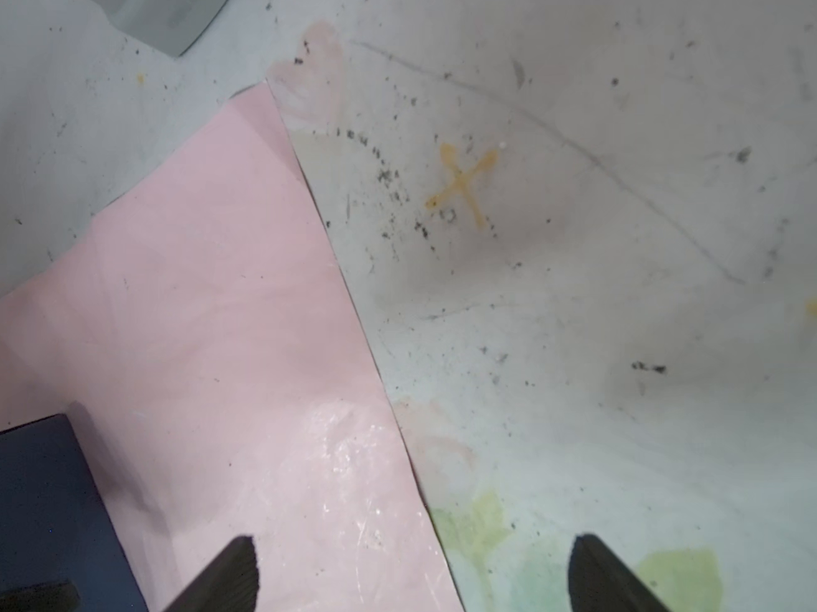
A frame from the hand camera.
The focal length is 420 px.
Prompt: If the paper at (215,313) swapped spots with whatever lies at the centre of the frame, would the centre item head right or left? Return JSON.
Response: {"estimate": "left"}

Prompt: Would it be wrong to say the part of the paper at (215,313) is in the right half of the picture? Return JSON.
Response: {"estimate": "yes"}

